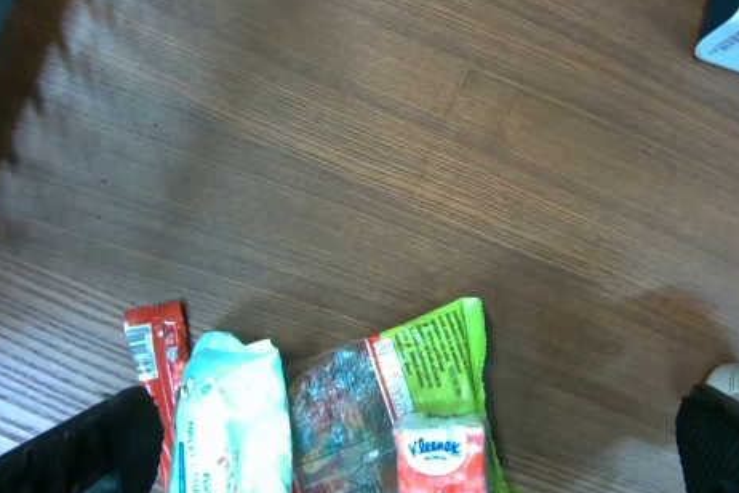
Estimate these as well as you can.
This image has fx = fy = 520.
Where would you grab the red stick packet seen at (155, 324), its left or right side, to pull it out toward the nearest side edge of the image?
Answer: left
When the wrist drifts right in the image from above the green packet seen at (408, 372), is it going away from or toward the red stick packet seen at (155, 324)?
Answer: away from
